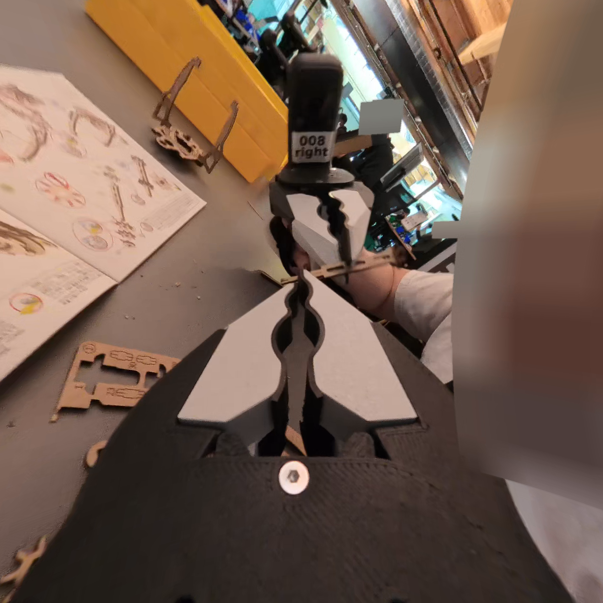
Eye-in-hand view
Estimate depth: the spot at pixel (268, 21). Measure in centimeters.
430.1 centimeters
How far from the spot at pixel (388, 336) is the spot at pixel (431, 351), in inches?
13.0 inches
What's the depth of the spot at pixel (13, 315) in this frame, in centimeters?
9.3 centimeters
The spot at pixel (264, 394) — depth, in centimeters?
7.1 centimeters
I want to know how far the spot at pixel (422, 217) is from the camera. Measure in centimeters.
492.1 centimeters
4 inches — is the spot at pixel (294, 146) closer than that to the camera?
no
